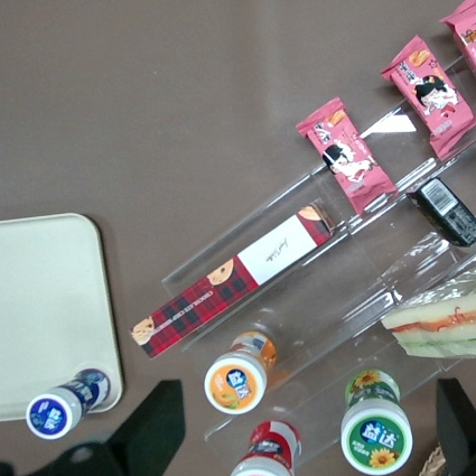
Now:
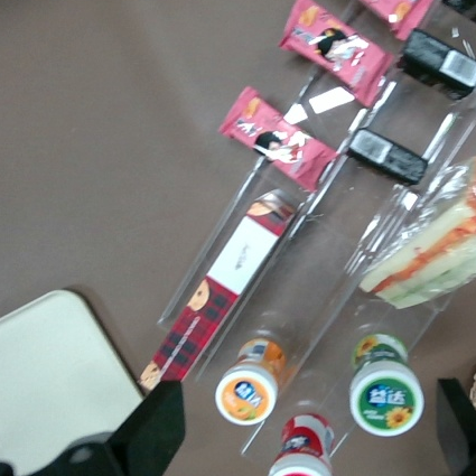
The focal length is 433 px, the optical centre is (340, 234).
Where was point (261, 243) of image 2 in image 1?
[299, 245]
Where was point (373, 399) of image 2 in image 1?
[366, 433]
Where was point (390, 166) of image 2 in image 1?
[449, 221]
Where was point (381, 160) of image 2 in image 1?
[443, 213]
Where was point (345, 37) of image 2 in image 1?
[444, 89]
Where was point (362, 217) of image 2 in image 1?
[390, 254]
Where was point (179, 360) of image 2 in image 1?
[177, 325]
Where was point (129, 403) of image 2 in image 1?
[100, 347]
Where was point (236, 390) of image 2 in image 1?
[229, 376]
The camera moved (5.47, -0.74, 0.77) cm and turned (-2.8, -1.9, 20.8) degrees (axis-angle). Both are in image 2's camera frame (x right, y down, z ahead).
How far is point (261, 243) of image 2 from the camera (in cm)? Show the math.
In image 1: (299, 245)
Lens distortion: small
With the camera's turn undone = (299, 245) rotated by (2.8, 1.9, -20.8) degrees = (316, 236)
Disparity in x = 316 - 261 = 55 px
Pixels from centre = 316 - 340 = -24 px
Depth = (focal length * move right - pixels from centre * move ahead) / disparity = (433 * 5.47 - (-24) * 0.77) / 55 = (2368.51 - (-18.48)) / 55 = 2386.99 / 55 = 43.4 cm
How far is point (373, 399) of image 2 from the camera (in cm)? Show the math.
In image 1: (366, 433)
Lens distortion: small
With the camera's turn undone = (366, 433) rotated by (2.8, 1.9, -20.8) degrees = (444, 385)
Disparity in x = 444 - 373 = 71 px
Pixels from centre = 444 - 340 = 104 px
Depth = (focal length * move right - pixels from centre * move ahead) / disparity = (433 * 5.47 - 104 * 0.77) / 71 = (2368.51 - 80.08) / 71 = 2288.43 / 71 = 32.2 cm
